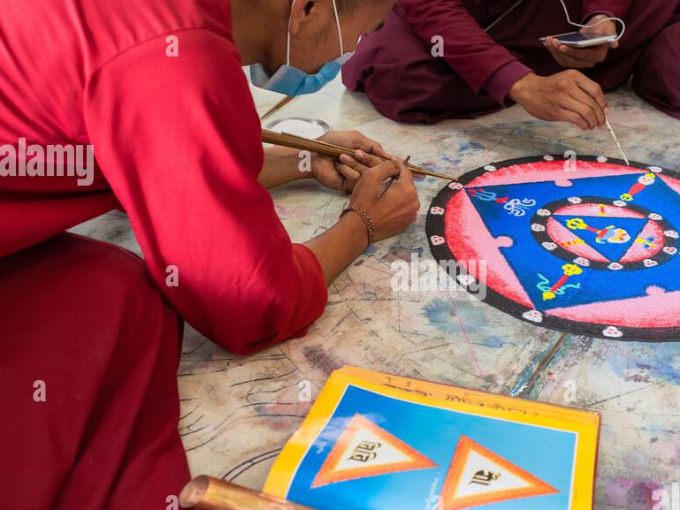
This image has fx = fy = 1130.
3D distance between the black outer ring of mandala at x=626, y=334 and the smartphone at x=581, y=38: 2.0 ft.
